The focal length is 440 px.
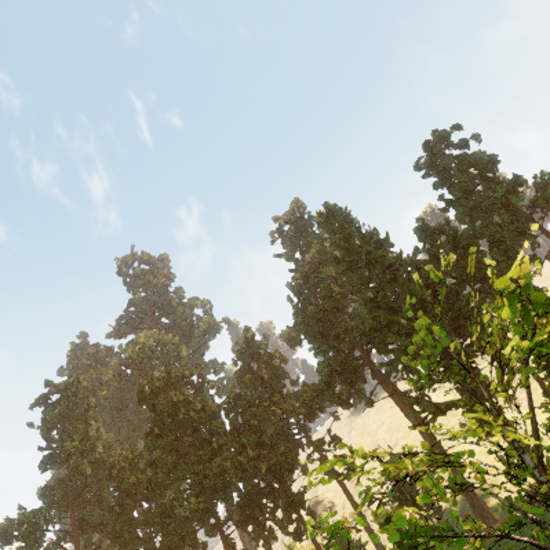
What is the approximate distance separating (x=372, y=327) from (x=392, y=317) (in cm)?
356

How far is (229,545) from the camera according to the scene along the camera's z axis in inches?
1697

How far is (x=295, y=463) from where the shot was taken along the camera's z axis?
42.8 metres

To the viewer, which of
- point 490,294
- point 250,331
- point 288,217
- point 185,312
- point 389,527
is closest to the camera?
point 389,527

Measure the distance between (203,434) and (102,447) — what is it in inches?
572

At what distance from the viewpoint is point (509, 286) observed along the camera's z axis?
9.12 meters

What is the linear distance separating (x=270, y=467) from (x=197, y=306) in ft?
115

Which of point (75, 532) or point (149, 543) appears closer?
point (149, 543)

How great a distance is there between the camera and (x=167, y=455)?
4320 cm

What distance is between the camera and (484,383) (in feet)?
144

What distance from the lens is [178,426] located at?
153 ft

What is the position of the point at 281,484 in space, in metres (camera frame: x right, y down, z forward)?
(0.58, 19.02, 41.00)

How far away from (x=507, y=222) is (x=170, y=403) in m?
35.1

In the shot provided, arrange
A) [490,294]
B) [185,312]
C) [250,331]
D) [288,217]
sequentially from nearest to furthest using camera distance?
[490,294]
[250,331]
[288,217]
[185,312]

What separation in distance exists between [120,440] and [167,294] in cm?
2287

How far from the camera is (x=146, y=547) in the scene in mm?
40824

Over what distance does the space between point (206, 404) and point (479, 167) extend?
34.4m

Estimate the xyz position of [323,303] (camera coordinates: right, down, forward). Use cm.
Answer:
(519, 310, 4813)

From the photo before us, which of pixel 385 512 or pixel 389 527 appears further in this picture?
pixel 385 512

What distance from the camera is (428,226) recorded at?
45.2 metres

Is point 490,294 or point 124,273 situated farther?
point 124,273

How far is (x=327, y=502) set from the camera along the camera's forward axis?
2878 inches

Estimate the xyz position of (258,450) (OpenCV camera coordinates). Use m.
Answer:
(-1.71, 17.60, 45.24)
